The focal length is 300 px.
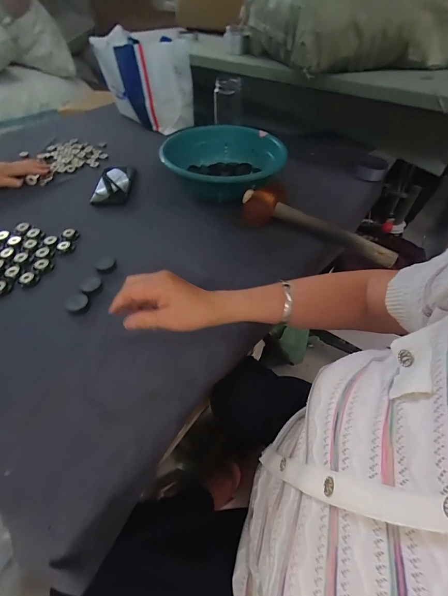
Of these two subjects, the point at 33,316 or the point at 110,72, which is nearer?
the point at 33,316

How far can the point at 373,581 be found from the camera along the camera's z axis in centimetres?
15.8

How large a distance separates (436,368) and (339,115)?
0.757 m

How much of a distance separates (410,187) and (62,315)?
3.578ft

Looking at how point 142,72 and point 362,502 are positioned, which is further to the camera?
point 142,72

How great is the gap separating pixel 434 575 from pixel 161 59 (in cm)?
106.9

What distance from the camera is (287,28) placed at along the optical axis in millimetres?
579

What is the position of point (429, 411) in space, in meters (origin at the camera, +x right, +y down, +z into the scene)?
(0.119, 0.066, 0.171)

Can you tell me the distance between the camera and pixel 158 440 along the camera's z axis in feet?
1.112

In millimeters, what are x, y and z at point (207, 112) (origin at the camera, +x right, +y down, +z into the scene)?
(-60, -658, 1048)

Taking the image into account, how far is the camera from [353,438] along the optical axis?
0.211m

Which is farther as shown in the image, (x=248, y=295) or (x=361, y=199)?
(x=361, y=199)

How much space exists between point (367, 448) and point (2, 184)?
835 mm

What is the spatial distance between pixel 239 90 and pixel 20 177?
0.559 metres

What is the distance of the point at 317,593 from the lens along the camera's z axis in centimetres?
18.2

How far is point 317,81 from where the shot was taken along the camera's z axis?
631 mm

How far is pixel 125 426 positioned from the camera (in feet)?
1.130

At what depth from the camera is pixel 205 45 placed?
93.3 cm

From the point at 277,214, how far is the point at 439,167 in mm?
569

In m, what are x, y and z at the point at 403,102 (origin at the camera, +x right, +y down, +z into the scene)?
(0.367, -0.401, 0.604)

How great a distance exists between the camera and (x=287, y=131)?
994 mm

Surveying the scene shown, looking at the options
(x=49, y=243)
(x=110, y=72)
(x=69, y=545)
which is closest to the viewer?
(x=69, y=545)

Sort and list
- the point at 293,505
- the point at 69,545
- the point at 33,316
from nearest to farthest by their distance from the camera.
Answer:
the point at 293,505 < the point at 69,545 < the point at 33,316
